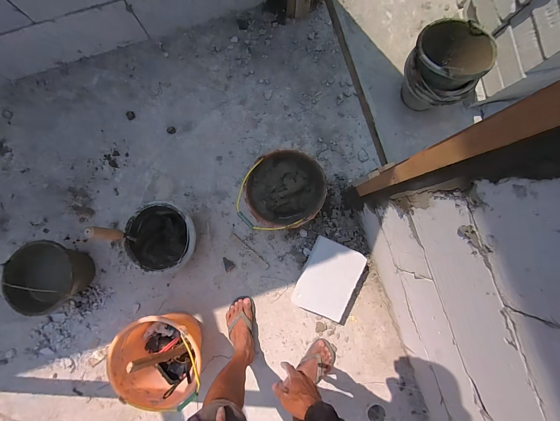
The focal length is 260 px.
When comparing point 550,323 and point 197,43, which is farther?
point 197,43

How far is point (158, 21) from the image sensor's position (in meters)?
1.001

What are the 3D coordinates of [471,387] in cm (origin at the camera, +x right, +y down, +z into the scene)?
(47.8, 44.2, 65.1)

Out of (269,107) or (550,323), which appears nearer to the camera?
(550,323)

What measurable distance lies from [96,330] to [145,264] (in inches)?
14.52

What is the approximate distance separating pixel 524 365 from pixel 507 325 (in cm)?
7.3

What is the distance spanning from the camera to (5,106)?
1043mm

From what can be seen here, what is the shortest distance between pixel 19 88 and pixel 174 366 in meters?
1.238

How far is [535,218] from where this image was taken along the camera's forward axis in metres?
0.359

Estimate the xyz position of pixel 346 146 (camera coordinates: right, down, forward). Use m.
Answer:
(0.279, -0.268, 1.088)

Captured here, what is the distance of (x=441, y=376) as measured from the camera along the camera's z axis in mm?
794

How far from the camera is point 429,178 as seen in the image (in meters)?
0.539

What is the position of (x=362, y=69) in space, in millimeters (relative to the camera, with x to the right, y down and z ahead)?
(343, -587, 1084)

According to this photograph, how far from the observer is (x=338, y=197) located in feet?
3.522

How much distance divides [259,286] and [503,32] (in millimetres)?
1230

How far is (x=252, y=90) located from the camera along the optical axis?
1.091 m

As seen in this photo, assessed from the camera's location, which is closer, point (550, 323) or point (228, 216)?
point (550, 323)

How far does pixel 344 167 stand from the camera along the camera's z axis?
109.3 centimetres

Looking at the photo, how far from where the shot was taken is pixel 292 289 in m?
1.056

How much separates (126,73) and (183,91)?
0.242 m

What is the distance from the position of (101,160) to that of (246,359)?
3.138 ft
